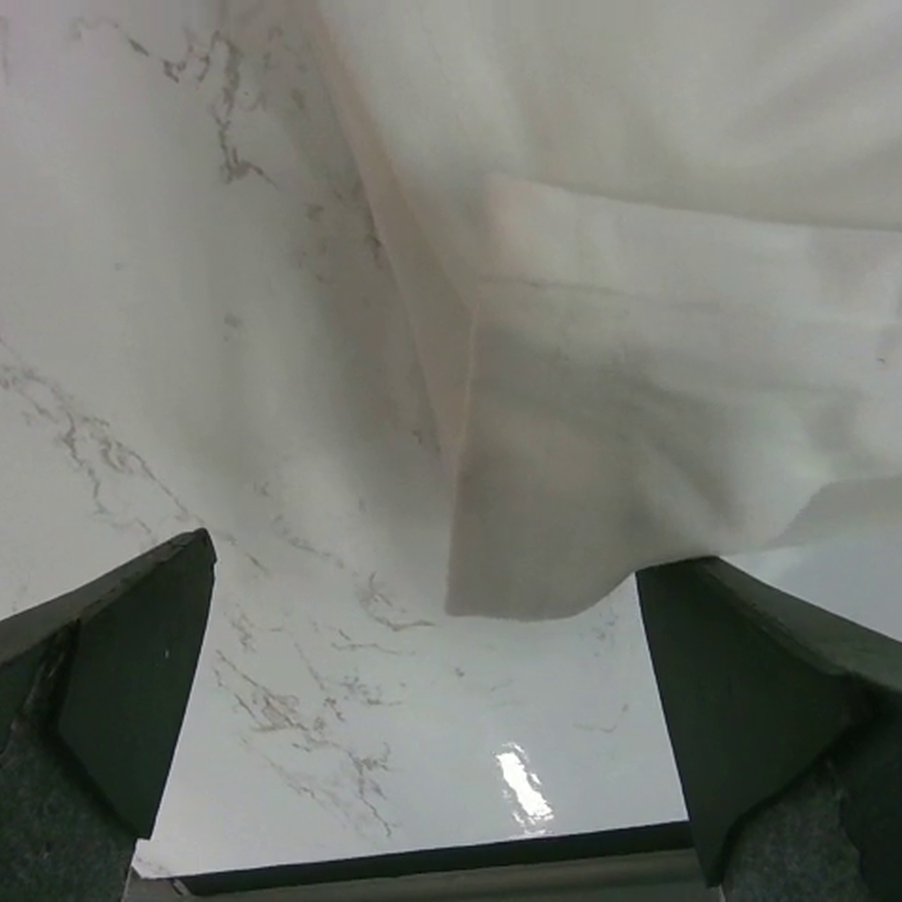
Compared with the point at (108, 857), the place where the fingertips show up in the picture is higher.
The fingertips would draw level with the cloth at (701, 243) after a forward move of 16 mm.
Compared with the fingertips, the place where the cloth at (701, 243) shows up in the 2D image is higher.
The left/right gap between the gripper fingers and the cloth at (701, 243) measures 44 mm right.
